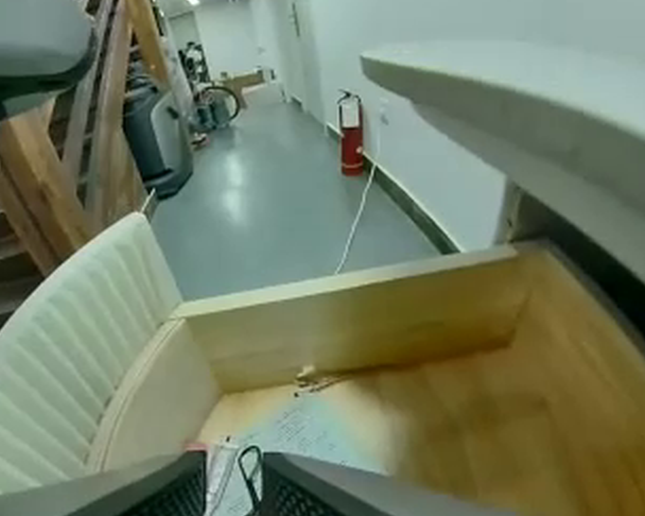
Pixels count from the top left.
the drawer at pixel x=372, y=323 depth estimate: 23.4 centimeters
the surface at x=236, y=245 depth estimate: 143.4 centimeters
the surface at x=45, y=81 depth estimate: 6.0 centimeters
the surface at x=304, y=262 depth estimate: 128.8 centimeters
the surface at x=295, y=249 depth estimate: 136.0 centimeters
